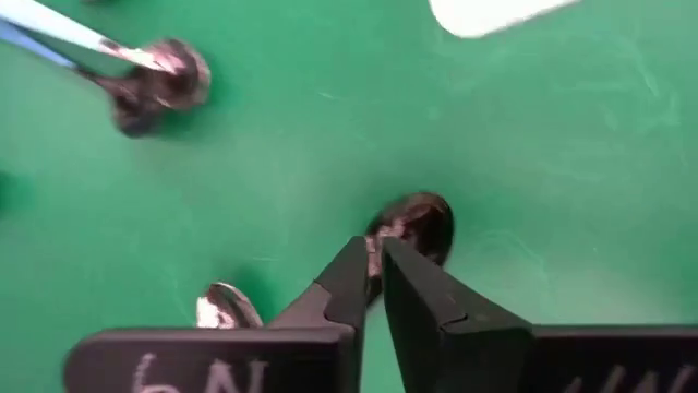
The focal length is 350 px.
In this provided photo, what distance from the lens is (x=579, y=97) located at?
0.17 meters

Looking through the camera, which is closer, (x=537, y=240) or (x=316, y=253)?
(x=537, y=240)

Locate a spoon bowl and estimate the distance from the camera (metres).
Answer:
(414, 223), 0.169 metres

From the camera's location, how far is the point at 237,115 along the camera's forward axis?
207 mm

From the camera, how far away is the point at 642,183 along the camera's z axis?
0.16 m

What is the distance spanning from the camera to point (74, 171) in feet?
0.78

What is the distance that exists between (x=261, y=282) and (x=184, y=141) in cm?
9.7

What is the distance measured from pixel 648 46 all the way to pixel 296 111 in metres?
0.17

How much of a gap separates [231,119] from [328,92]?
0.06 metres

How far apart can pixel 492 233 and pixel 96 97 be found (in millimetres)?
255

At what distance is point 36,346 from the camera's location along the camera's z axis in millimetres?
254

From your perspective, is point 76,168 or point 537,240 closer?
point 537,240

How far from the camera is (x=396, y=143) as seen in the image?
187mm

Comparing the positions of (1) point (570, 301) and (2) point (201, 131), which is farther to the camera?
(2) point (201, 131)

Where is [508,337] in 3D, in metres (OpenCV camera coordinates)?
(0.020, 0.018, 0.044)

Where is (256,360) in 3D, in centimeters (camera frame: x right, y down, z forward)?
(-0.9, 1.6, 3.4)

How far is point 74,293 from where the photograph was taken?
0.799ft

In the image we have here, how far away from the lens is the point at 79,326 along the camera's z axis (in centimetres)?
24.4
